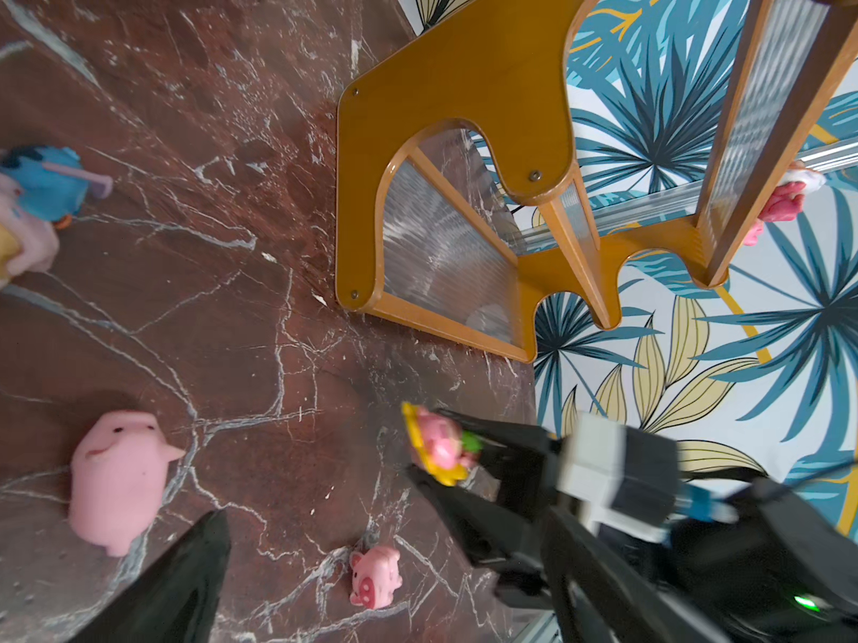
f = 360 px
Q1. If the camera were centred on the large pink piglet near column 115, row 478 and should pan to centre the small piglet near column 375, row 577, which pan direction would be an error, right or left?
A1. left

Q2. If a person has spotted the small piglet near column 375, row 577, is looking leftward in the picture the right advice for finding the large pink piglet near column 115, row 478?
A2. yes

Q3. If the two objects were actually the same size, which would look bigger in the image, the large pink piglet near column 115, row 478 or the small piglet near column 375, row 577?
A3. the large pink piglet

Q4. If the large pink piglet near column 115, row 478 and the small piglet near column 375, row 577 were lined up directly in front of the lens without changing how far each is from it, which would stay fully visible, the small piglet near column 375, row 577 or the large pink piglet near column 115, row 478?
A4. the large pink piglet

